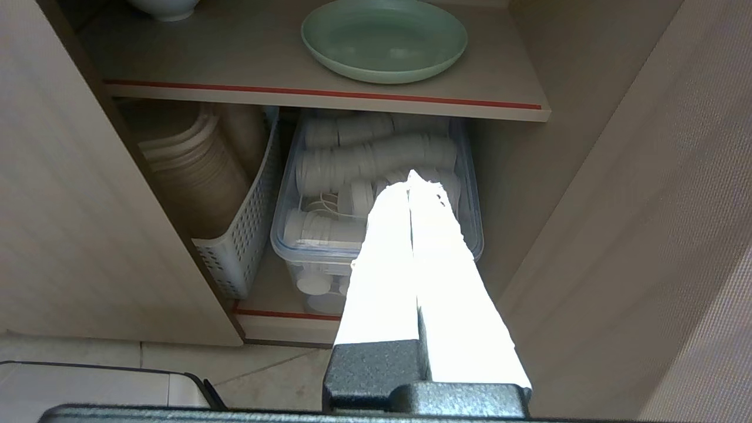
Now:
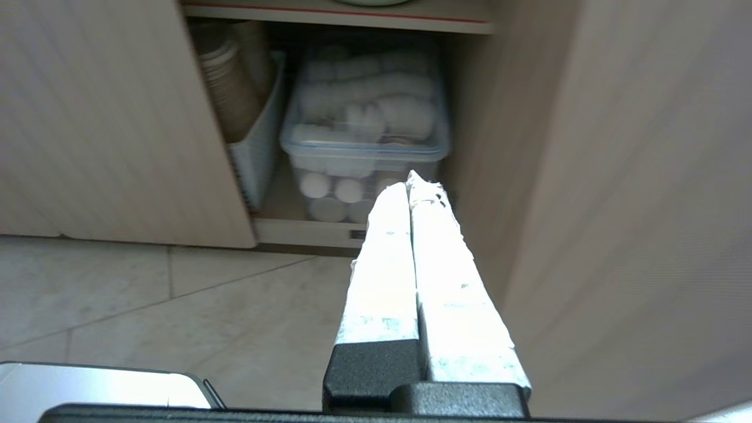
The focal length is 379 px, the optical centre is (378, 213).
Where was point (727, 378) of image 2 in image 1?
out of view
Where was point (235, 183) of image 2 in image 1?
[213, 292]
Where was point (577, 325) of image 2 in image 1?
out of view
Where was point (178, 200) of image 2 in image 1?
[145, 305]
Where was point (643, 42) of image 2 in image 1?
out of view
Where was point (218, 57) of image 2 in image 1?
[191, 138]
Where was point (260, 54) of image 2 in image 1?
[248, 115]
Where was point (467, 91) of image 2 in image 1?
[506, 178]
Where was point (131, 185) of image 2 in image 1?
[83, 291]
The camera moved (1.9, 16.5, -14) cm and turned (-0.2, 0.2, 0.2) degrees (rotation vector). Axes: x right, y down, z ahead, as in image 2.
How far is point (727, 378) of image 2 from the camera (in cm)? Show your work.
Same point in image 1: out of view, so can't triangulate
Depth: about 20.5 cm
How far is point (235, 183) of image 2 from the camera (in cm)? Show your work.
Same point in image 1: (213, 292)
Lens distortion: small
With the camera's turn undone = (213, 292) rotated by (0.2, -0.2, -0.2) degrees = (212, 291)
Shift in y = 291 - 183 = 108 px
Pixels from centre = 291 - 213 = 78 px
Depth = (focal length * move down - pixels from centre * move ahead) / shift = (379 * 16.5 - 78 * (-14)) / 108 = (6253.5 - (-1092)) / 108 = 7345.5 / 108 = 68.0 cm
